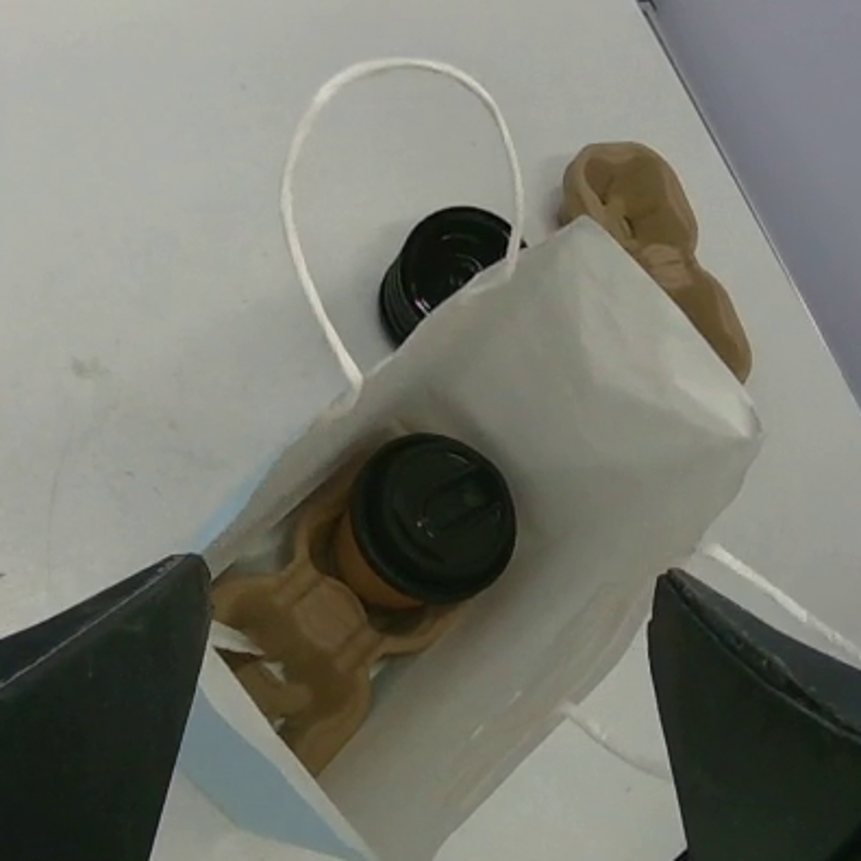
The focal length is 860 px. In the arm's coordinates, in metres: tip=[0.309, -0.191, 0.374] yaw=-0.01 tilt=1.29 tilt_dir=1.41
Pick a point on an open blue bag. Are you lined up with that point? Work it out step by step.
Open blue bag: at (616, 442)
Spot straight below the gripper: (146, 731)
Error right in the image ≈ 0.161 m
Error up in the image ≈ 0.119 m
Image right, in the arm's axes = (cos(yaw), sin(yaw)) = (cos(-0.01), sin(-0.01)) = (1.000, -0.010)
Image up, in the arm's axes = (-sin(yaw), cos(yaw)) = (0.010, 1.000)
Move = error right * image right + error up * image up = 0.161 * (1.000, -0.010) + 0.119 * (0.010, 1.000) = (0.162, 0.117) m
Goal = tip + move = (0.309, -0.191) + (0.162, 0.117) = (0.471, -0.074) m
Distance to move = sqrt(0.162^2 + 0.117^2) = 0.200 m
Lined up (within 0.02 m)? 0.200 >= 0.02, so no
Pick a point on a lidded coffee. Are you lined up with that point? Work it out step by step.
Lidded coffee: at (433, 522)
Spot straight below the gripper: (146, 731)
Error right in the image ≈ 0.106 m
Error up in the image ≈ 0.095 m
Image right, in the arm's axes = (cos(yaw), sin(yaw)) = (cos(-0.01), sin(-0.01)) = (1.000, -0.010)
Image up, in the arm's axes = (-sin(yaw), cos(yaw)) = (0.010, 1.000)
Move = error right * image right + error up * image up = 0.106 * (1.000, -0.010) + 0.095 * (0.010, 1.000) = (0.107, 0.094) m
Goal = tip + move = (0.309, -0.191) + (0.107, 0.094) = (0.416, -0.097) m
Distance to move = sqrt(0.107^2 + 0.094^2) = 0.142 m
Lined up (within 0.02 m)? 0.142 >= 0.02, so no
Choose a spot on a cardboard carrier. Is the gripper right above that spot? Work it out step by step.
Cardboard carrier: at (303, 631)
Spot straight below the gripper: (146, 731)
Error right in the image ≈ 0.065 m
Error up in the image ≈ 0.050 m
Image right, in the arm's axes = (cos(yaw), sin(yaw)) = (cos(-0.01), sin(-0.01)) = (1.000, -0.010)
Image up, in the arm's axes = (-sin(yaw), cos(yaw)) = (0.010, 1.000)
Move = error right * image right + error up * image up = 0.065 * (1.000, -0.010) + 0.050 * (0.010, 1.000) = (0.066, 0.049) m
Goal = tip + move = (0.309, -0.191) + (0.066, 0.049) = (0.375, -0.142) m
Distance to move = sqrt(0.066^2 + 0.049^2) = 0.082 m
Lined up (within 0.02 m)? 0.082 >= 0.02, so no
